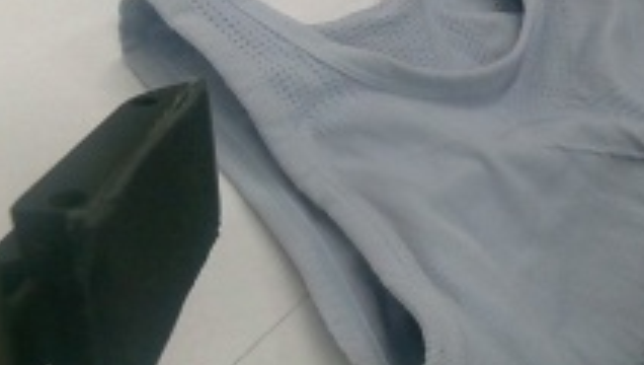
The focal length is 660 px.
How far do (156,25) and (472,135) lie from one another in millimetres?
138

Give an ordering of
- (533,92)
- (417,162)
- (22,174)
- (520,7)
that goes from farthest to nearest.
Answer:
1. (520,7)
2. (533,92)
3. (417,162)
4. (22,174)

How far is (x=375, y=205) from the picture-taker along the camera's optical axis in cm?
25.0

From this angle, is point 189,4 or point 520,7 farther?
point 520,7

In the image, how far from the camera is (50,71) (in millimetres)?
273

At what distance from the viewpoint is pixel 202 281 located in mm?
233

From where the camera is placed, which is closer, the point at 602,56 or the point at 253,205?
the point at 253,205

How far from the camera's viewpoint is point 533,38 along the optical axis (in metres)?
0.303

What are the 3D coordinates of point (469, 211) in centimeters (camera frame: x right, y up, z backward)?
(6.0, -1.2, -26.0)

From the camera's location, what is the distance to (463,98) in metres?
0.289

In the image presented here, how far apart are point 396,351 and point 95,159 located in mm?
161

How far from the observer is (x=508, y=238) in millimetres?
257

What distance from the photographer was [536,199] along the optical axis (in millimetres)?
265

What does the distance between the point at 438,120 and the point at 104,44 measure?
0.468ft

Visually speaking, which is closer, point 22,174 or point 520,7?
point 22,174

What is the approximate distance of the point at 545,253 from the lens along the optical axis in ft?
0.831

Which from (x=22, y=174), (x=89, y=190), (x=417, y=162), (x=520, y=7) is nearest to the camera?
(x=89, y=190)

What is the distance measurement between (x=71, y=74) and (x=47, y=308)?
8.56 inches

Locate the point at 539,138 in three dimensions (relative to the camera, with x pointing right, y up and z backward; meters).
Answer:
(0.095, 0.019, -0.279)

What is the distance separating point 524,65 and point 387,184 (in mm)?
98

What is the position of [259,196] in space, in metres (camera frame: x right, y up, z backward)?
(-0.022, -0.005, -0.252)

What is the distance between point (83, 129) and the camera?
26.1 centimetres
